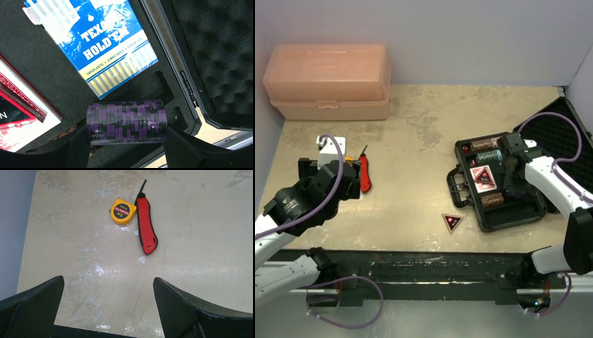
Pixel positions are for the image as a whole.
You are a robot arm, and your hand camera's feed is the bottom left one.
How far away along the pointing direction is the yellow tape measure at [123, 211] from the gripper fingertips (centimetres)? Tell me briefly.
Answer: Looks like 24.6 centimetres.
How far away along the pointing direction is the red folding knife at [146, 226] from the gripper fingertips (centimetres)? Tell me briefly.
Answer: Looks like 20.7 centimetres.
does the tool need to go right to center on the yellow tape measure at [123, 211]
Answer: Yes.
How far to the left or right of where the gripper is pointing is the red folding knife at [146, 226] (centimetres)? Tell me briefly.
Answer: Roughly 8.0 centimetres to the right.
